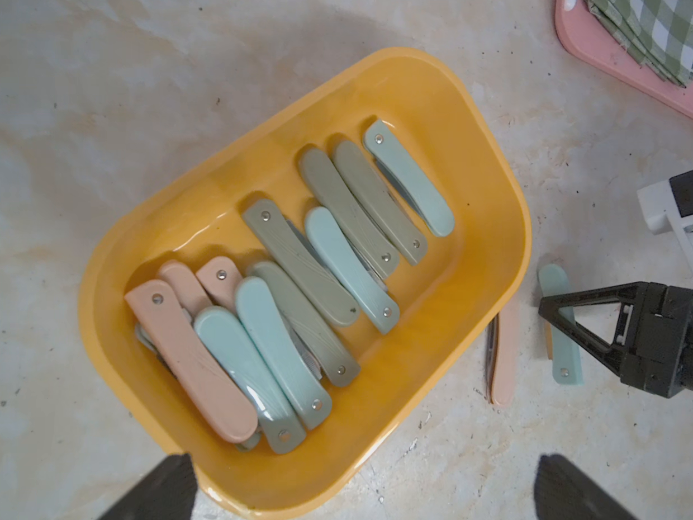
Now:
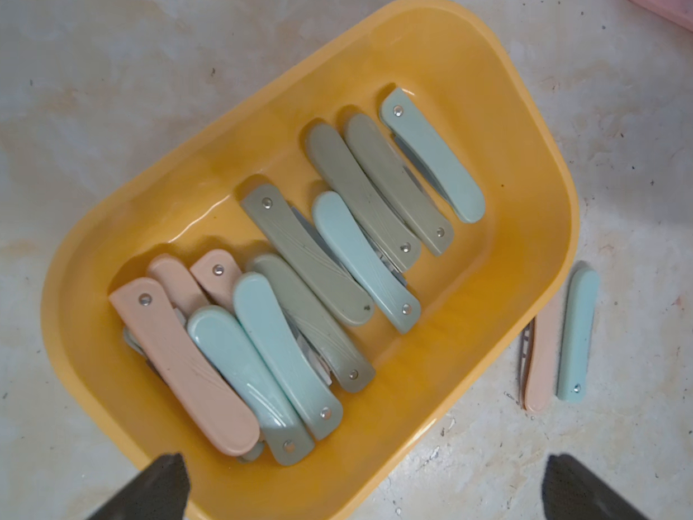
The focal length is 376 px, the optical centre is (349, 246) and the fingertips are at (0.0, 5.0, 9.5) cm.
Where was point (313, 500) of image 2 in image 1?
[307, 480]
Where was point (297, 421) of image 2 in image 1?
[291, 412]
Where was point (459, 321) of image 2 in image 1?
[432, 322]
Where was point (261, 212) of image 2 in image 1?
[260, 224]
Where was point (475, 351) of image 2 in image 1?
[445, 348]
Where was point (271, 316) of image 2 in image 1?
[269, 316]
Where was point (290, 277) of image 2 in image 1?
[285, 281]
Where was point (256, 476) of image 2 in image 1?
[253, 463]
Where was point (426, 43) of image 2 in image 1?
[403, 84]
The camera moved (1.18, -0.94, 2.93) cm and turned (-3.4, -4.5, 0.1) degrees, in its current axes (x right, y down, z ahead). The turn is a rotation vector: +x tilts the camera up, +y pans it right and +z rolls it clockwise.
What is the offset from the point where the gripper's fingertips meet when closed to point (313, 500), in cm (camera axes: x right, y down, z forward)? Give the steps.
Same point in image 1: (307, 480)
Lens distortion: small
With the camera's turn undone = (307, 480) rotated by (3.4, 4.5, -0.1) degrees = (338, 449)
Shift in y = 449 − 500 = -51 px
Pixels from centre = 449 − 246 = 203 px
Depth = (focal length × move down − pixels from centre × move ahead) ÷ shift = (376 × (-0.94) − 203 × 2.93) ÷ (-51) = (-353.44 − 594.79) ÷ (-51) = -948.23 ÷ (-51) = 18.6 cm
Right of the camera ≈ -1.8 cm
Down from the camera ≈ 11.7 cm
From the fingertips = (right, down, depth) − fingertips = (-1.8, 11.7, 18.6) − (0.0, 5.0, 9.5) = (-1.8, 6.7, 9.1) cm
Would closing now pinch that exact spot? no
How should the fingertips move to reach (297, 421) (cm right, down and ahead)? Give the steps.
Same point in image 1: (291, 412)
Lens distortion: small
With the camera's turn undone = (291, 412) rotated by (3.4, 4.5, -0.1) degrees = (322, 385)
Shift in y = 385 − 421 = -36 px
Pixels from centre = 385 − 246 = 139 px
Depth = (focal length × move down − pixels from centre × move ahead) ÷ shift = (376 × (-0.94) − 139 × 2.93) ÷ (-36) = (-353.44 − 407.27) ÷ (-36) = -760.71 ÷ (-36) = 21.1 cm
Right of the camera ≈ -2.9 cm
Down from the camera ≈ 9.2 cm
From the fingertips = (right, down, depth) − fingertips = (-2.9, 9.2, 21.1) − (0.0, 5.0, 9.5) = (-2.9, 4.2, 11.6) cm
Would closing now pinch that exact spot? no
